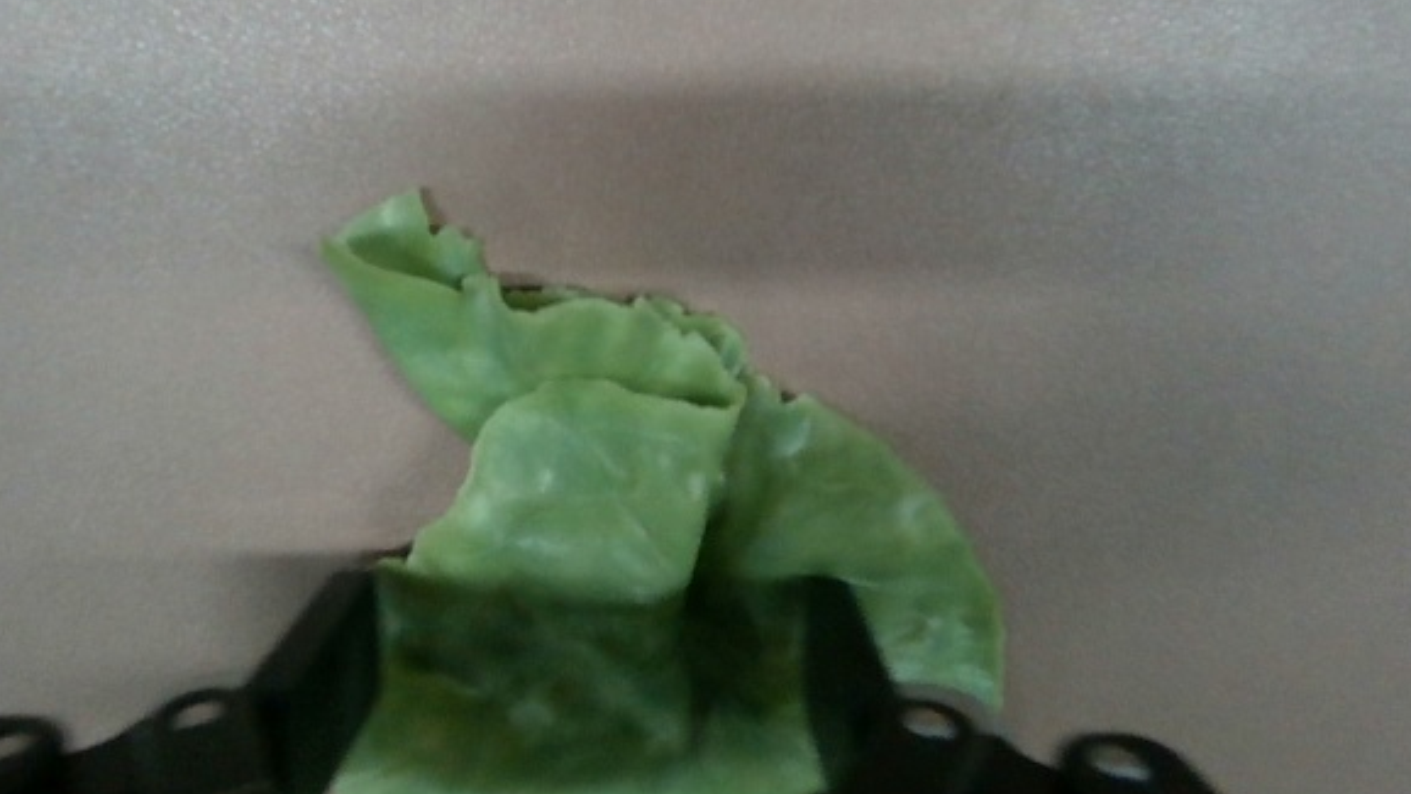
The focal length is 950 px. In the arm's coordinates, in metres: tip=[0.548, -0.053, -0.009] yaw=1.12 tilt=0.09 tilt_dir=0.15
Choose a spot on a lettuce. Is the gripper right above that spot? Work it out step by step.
Lettuce: at (589, 695)
Going straight down, the gripper lands at: (590, 642)
Error right in the image ≈ 0.001 m
Error up in the image ≈ 0.005 m (as if seen from straight overhead; perspective puts the point's pixel below the landing spot)
Image right, in the arm's axes = (cos(yaw), sin(yaw)) = (cos(1.12), sin(1.12)) = (0.436, 0.900)
Image up, in the arm's axes = (-sin(yaw), cos(yaw)) = (-0.900, 0.436)
Move = error right × image right + error up × image up = 0.001 × (0.436, 0.900) + 0.005 × (-0.900, 0.436) = (-0.004, 0.003) m
Target = tip + move = (0.548, -0.053) + (-0.004, 0.003) = (0.544, -0.050) m
Length of the move = √((-0.004)² + 0.003²) = 0.005 m
Lined up (within 0.02 m)? 0.005 < 0.02, so yes
